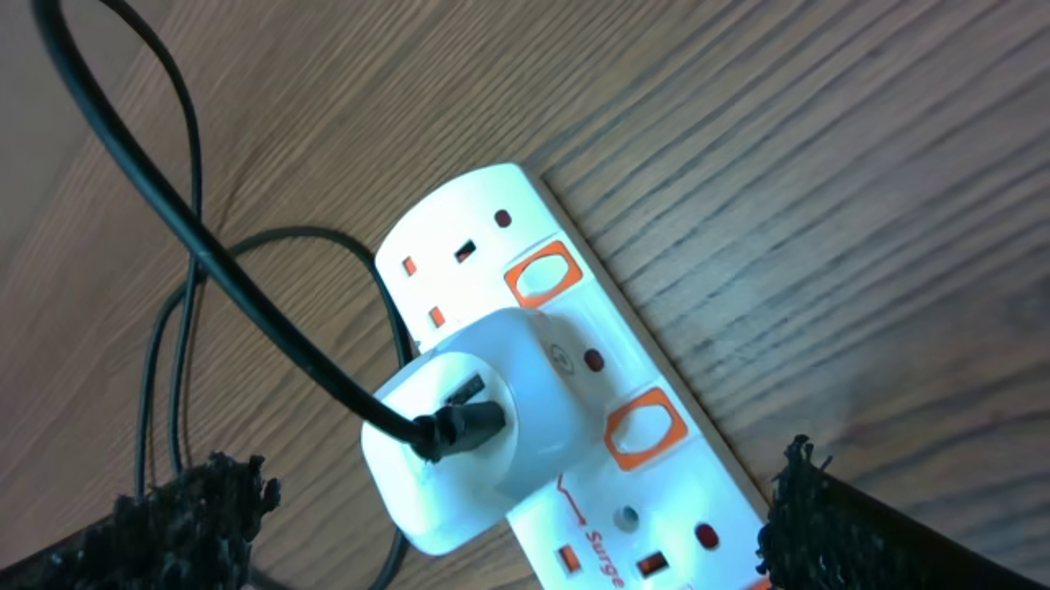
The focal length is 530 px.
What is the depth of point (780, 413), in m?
0.155
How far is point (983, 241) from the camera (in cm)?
13.5
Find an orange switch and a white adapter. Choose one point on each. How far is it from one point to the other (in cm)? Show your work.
Orange switch: pixel (643, 430), depth ≈ 15.0 cm
White adapter: pixel (550, 418), depth ≈ 12.8 cm
Gap in the image plane ≈ 2.9 cm
Depth gap = 15.0 - 12.8 = 2.2 cm
Total distance = sqrt(gap in the image plane^2 + depth gap^2) = sqrt(2.9^2 + 2.2^2) = 3.6 cm
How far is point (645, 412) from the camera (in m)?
0.152
